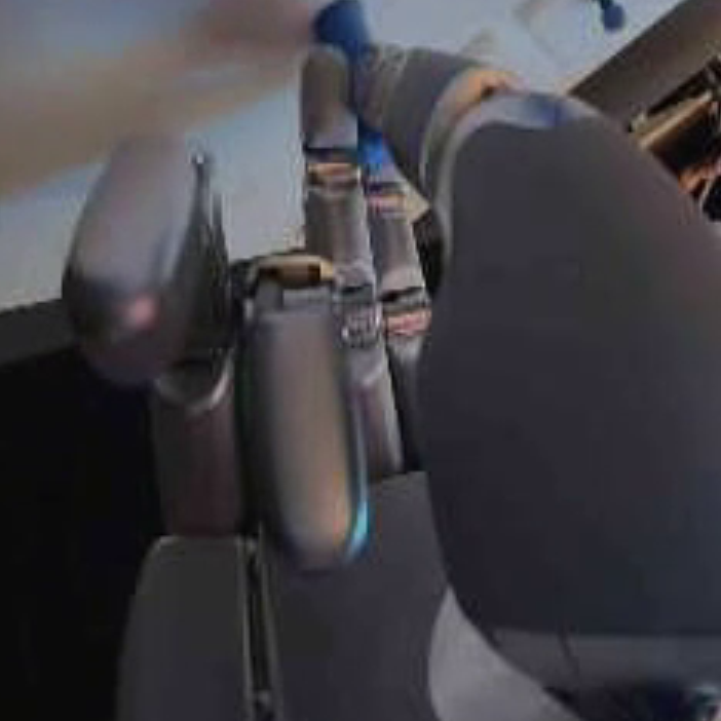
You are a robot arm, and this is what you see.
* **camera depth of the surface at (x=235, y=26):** 4.4 inches
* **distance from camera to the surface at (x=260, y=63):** 5.2 inches
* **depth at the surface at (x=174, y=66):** 4.6 inches
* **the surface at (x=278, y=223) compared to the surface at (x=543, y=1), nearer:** The surface at (x=543, y=1)
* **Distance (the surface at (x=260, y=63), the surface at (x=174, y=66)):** 1.3 inches
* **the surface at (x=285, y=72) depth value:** 5.6 inches
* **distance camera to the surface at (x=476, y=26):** 6.2 inches
